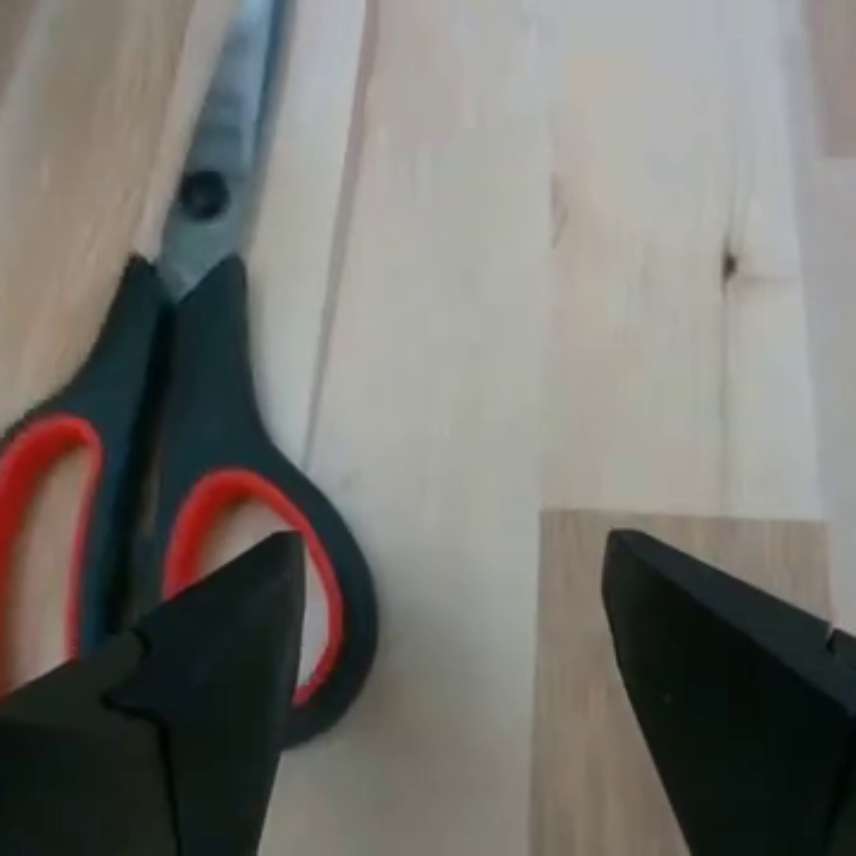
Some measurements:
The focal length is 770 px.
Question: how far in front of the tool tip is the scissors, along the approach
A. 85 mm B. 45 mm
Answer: B. 45 mm

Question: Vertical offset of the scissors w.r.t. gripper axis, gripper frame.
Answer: up 10 mm

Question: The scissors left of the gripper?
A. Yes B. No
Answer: A. Yes

